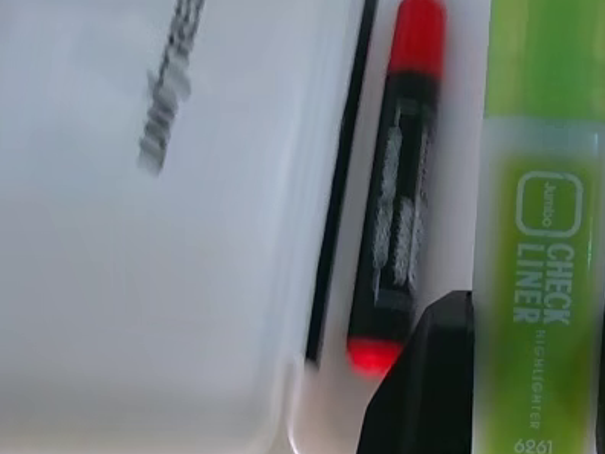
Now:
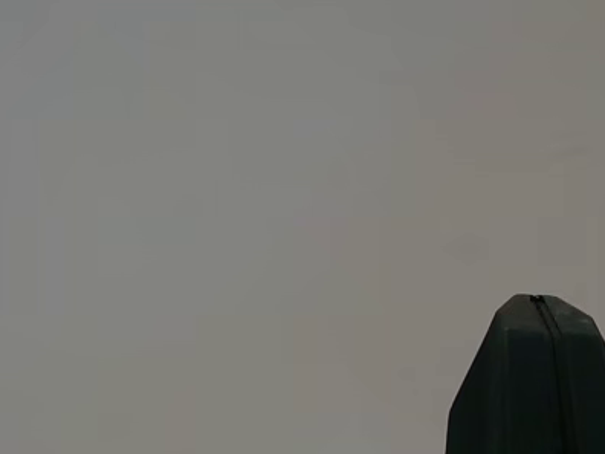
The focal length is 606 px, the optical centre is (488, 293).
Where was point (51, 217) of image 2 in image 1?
out of view
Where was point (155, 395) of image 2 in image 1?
out of view
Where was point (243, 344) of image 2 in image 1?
out of view
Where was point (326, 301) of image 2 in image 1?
out of view
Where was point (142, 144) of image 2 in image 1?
out of view
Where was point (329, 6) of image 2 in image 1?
out of view
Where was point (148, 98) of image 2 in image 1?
out of view
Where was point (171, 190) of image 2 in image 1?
out of view
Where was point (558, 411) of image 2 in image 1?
on the gripper
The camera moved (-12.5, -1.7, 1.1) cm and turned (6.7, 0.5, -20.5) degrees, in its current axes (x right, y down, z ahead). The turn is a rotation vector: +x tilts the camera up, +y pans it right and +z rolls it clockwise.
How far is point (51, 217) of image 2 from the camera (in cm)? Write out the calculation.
Same point in image 1: out of view, so can't triangulate
Estimated depth: about 21.4 cm
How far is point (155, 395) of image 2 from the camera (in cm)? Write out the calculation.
Same point in image 1: out of view, so can't triangulate
Estimated depth: about 18.4 cm
